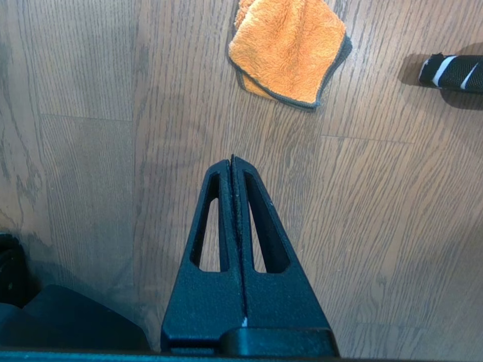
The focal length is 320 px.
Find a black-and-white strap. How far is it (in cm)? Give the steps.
Location: (472, 73)
Edges: (471, 91), (473, 56)
Span in pixels = √((473 - 471)² + (91 - 56)²) = 35 px
Actual span ≈ 3.4 cm
Depth = focal length · actual span / span in pixels = 320 · 3.4 / 35 = 31.1 cm
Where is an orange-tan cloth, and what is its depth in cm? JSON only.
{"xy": [289, 44], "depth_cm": 35.7}
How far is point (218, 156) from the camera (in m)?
0.449
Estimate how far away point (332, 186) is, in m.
0.456
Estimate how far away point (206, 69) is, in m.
0.409
